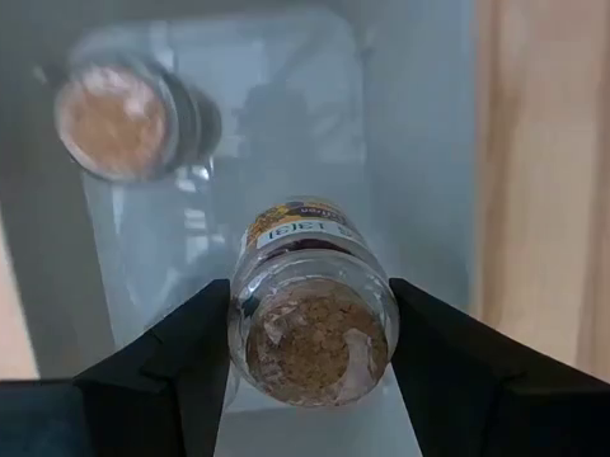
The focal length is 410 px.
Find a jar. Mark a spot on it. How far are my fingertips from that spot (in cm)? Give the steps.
Where the fingertips would meet: pixel (307, 304), depth ≈ 11.0 cm
Jar: pixel (314, 310), depth ≈ 8.7 cm
Ahead = object depth − fingertip depth = 8.7 − 11.0 = -2.3 cm
Right of the fingertips ≈ 0.0 cm
Down from the fingertips ≈ -0.3 cm
Straight-line distance = √(ahead² + right² + down²) = √((-2.3)² + 0.0² + (-0.3)²) = 2.3 cm
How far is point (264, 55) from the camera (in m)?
0.17
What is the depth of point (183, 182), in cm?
17.9
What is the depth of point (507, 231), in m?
0.18
